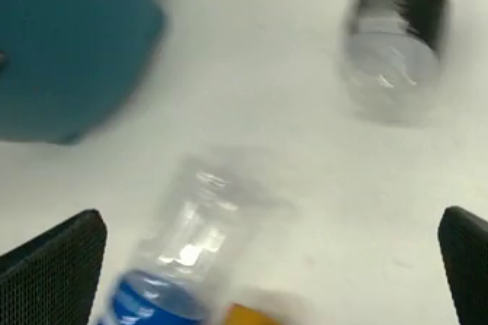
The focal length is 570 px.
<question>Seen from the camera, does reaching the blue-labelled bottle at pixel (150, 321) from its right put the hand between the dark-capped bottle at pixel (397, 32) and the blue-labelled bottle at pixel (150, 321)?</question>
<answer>yes</answer>
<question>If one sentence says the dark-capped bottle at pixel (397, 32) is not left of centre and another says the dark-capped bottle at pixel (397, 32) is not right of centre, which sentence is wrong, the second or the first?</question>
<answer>the second</answer>
